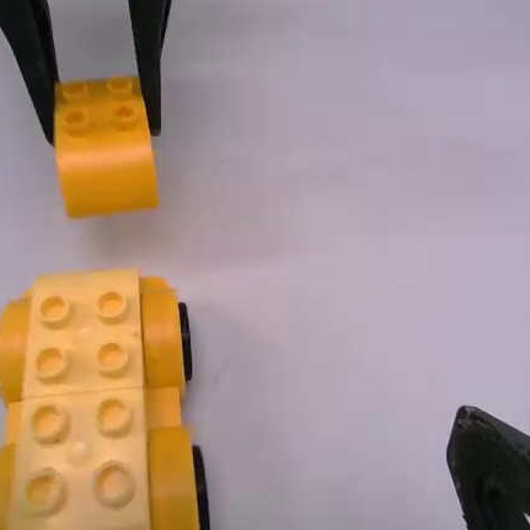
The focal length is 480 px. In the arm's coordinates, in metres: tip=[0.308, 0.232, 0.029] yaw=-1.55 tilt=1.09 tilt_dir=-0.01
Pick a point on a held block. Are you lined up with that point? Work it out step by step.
Held block: pixel (103, 156)
Spot straight below the gripper: (208, 481)
Offset right in the image ≈ -0.036 m
Offset up in the image ≈ 0.095 m
Image right, in the arm's axes = (cos(yaw), sin(yaw)) = (cos(-1.55), sin(-1.55)) = (0.021, -1.000)
Image up, in the arm's axes = (-sin(yaw), cos(yaw)) = (1.000, 0.021)
Move = offset right × image right + offset up × image up = -0.036 × (0.021, -1.000) + 0.095 × (1.000, 0.021) = (0.094, 0.038) m
Goal = tip + move = (0.308, 0.232) + (0.094, 0.038) = (0.402, 0.270) m
Length of the move = √(0.094² + 0.038²) = 0.101 m
Lined up (within 0.02 m)? 0.101 ≥ 0.02, so no
